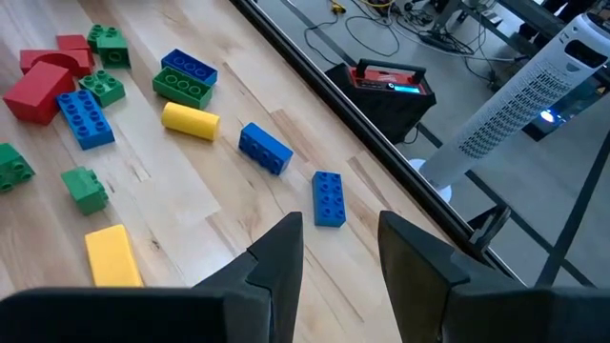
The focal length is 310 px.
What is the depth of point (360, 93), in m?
1.347
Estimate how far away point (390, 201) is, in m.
0.415
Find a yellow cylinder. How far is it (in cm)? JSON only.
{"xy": [185, 119], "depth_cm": 35.6}
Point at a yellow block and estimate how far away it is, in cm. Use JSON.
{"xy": [115, 271], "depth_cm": 24.7}
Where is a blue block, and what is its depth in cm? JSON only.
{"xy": [81, 110], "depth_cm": 32.6}
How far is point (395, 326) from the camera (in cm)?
32.5
